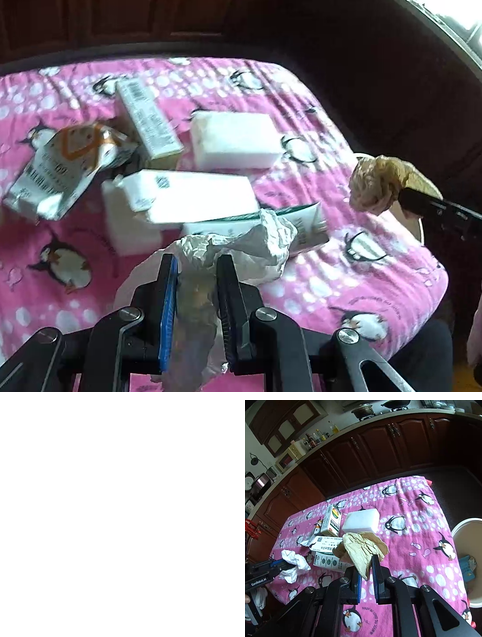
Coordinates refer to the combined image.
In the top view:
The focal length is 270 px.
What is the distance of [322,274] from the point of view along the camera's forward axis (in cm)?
25.2

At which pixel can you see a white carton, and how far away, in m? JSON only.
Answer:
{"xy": [191, 198], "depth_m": 0.203}

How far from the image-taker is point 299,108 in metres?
0.385

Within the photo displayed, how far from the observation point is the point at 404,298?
0.735ft

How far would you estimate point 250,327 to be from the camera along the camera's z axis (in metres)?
0.078

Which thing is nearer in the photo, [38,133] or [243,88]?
[38,133]

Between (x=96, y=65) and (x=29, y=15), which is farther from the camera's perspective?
(x=29, y=15)

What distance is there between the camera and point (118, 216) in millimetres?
185

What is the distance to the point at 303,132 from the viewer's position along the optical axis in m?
0.361

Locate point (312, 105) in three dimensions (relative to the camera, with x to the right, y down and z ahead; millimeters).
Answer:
(117, -143, 407)

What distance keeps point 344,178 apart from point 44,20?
4.061 ft

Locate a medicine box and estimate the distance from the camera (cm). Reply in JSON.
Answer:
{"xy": [149, 122], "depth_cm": 21.5}

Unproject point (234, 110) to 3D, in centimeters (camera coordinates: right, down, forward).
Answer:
(-0.6, -11.0, 33.8)

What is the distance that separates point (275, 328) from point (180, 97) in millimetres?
303

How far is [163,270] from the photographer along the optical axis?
0.102 metres

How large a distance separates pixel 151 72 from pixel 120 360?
13.98 inches

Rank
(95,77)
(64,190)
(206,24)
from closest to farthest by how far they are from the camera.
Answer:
(64,190) < (95,77) < (206,24)

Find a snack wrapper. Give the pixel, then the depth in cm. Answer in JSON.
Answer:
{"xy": [68, 171], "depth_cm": 19.4}

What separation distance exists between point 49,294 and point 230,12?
1.441m

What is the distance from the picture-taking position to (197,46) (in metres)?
1.290

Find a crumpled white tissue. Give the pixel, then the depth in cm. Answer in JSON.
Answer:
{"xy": [244, 246], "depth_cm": 12.8}
